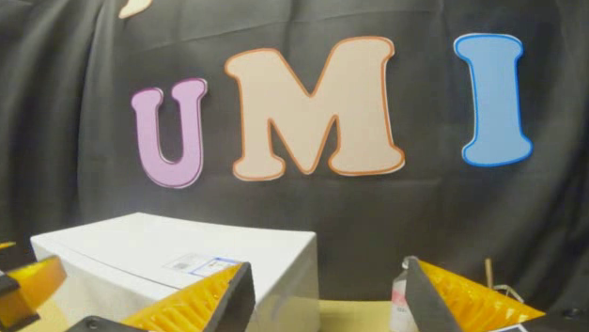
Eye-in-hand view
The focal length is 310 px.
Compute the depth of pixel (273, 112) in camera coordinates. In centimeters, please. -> Approximately 60.9 centimeters.
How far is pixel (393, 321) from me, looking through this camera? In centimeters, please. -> 43.9 centimeters, roughly.
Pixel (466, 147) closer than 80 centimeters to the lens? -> Yes.
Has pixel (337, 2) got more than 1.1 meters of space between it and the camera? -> No.
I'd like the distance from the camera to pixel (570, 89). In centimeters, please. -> Pixel (570, 89) sits about 40.2 centimeters away.
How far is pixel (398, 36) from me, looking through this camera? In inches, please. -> It's 20.4 inches away.
